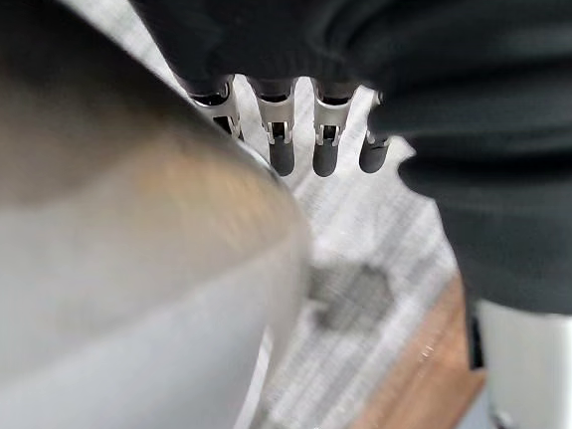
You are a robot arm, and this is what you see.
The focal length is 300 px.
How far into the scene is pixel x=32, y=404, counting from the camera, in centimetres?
4.3
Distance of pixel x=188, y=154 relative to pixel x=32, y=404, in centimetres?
4.8
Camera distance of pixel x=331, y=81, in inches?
3.5
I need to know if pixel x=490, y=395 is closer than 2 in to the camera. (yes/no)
no
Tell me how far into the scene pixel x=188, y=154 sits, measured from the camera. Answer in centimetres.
6.7
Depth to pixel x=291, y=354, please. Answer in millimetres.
519
